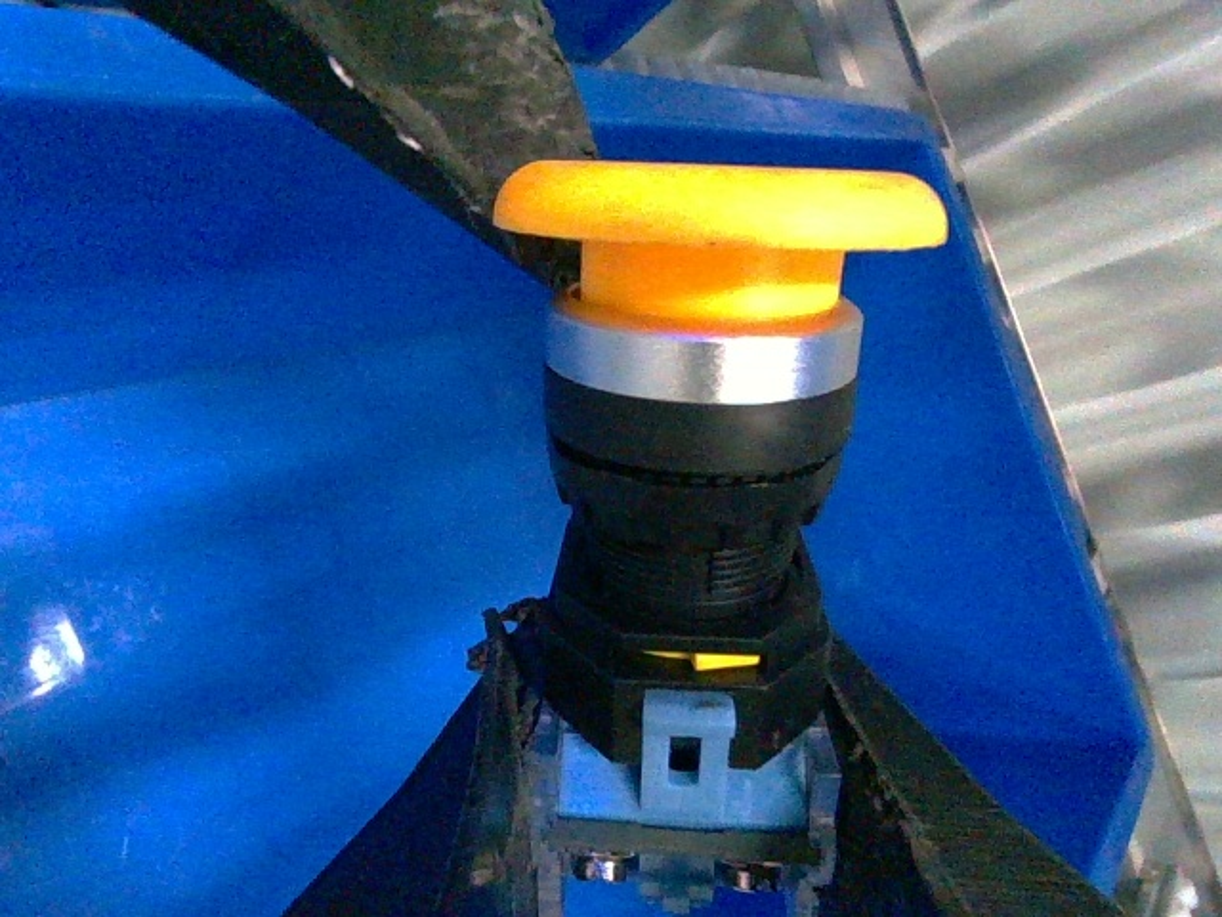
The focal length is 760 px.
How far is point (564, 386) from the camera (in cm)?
6.9
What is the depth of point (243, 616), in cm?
28.2
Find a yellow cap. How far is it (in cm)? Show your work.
Position in the image: (732, 249)
Opposite edges: (716, 331), (722, 166)
Size in the image = √((722 - 716)² + (331 - 166)²) = 165 px
Real size ≈ 1.3 cm
Depth = focal length · real size / size in the image = 760 · 1.3 / 165 = 6.0 cm
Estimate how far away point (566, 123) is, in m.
0.080
